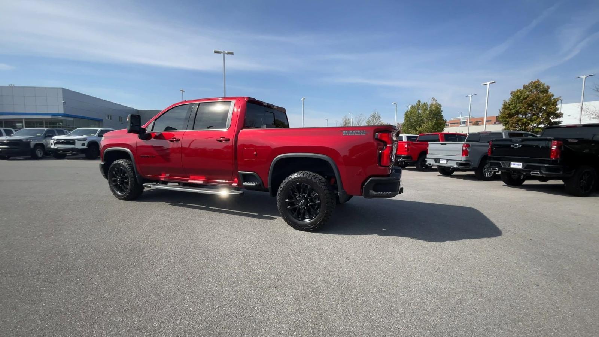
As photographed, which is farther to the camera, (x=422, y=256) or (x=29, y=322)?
(x=422, y=256)

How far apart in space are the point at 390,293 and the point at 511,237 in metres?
2.68

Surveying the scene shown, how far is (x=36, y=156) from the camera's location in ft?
53.3

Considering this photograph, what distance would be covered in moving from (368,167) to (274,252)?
1623 millimetres

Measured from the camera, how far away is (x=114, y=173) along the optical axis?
5.93m

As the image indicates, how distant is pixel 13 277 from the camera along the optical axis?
272 centimetres

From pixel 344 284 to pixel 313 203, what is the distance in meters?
1.59

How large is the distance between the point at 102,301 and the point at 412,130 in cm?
4548

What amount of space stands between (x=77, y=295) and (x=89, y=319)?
44 centimetres

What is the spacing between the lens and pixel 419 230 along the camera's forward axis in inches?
171

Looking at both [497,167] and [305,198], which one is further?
[497,167]

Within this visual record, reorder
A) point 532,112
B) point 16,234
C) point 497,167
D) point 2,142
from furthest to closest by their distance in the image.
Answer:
1. point 532,112
2. point 2,142
3. point 497,167
4. point 16,234

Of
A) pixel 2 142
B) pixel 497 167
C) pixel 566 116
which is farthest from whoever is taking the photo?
pixel 566 116

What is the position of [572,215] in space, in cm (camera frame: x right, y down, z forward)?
(503, 87, 536)

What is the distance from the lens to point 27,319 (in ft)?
6.93

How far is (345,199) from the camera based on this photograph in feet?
13.6

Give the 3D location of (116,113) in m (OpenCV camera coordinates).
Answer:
(-30.72, -9.21, 48.81)

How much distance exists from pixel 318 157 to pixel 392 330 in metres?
2.43

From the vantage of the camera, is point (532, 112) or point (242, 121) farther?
point (532, 112)

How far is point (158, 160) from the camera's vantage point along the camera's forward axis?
17.7 ft

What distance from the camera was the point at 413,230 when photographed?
4340 millimetres

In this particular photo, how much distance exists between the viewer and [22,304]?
2.30 meters

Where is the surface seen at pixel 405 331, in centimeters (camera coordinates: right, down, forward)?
(75, 115, 206)
